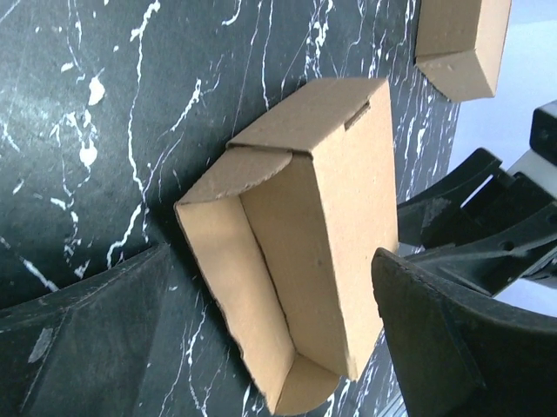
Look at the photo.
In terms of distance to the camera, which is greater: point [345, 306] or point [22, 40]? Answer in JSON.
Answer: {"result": "point [345, 306]"}
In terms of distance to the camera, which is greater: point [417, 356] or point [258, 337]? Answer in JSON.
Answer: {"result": "point [258, 337]"}
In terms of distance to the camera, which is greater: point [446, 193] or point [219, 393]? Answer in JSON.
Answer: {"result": "point [446, 193]"}
